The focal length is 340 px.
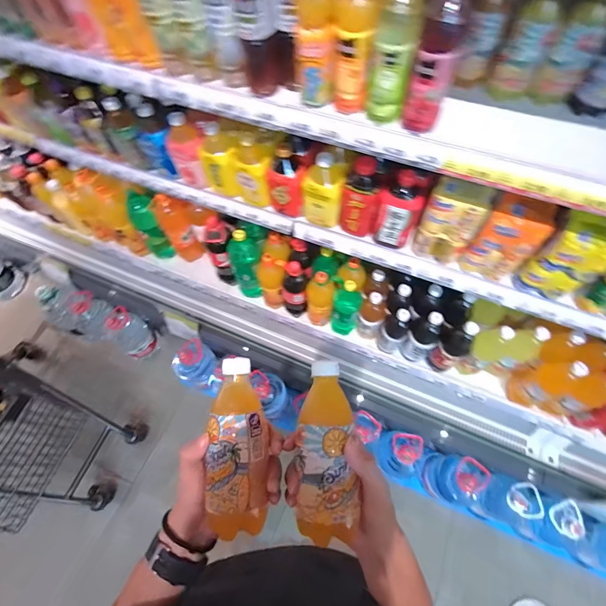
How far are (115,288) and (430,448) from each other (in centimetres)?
150.1

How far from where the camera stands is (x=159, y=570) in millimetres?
365

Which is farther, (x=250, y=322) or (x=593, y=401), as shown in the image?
(x=250, y=322)

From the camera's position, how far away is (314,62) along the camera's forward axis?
1.813ft

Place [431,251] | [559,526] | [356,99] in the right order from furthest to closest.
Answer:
1. [559,526]
2. [431,251]
3. [356,99]

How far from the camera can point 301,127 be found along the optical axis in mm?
644

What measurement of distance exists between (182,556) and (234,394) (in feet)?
0.62

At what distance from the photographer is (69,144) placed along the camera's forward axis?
3.491ft

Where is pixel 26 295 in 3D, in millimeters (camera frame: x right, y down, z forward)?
(-1540, -43, 1897)

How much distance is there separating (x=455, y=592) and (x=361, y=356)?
36.84 inches

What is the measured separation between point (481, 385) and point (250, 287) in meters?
0.86

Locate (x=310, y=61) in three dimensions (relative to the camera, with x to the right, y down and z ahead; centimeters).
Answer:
(1.2, -39.3, 55.3)

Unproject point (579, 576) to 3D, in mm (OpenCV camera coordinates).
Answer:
(1032, 1021, 1271)

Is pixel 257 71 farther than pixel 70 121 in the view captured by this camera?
No

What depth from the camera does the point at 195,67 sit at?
0.64 metres

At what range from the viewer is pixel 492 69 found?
58.5 cm

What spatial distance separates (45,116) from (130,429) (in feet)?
3.68

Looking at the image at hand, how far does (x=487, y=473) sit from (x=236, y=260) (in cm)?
105.3

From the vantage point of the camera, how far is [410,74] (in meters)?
0.52

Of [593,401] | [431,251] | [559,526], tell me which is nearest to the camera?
[431,251]

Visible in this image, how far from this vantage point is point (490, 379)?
1102 millimetres

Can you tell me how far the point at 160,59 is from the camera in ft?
2.25

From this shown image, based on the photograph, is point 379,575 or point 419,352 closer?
point 379,575
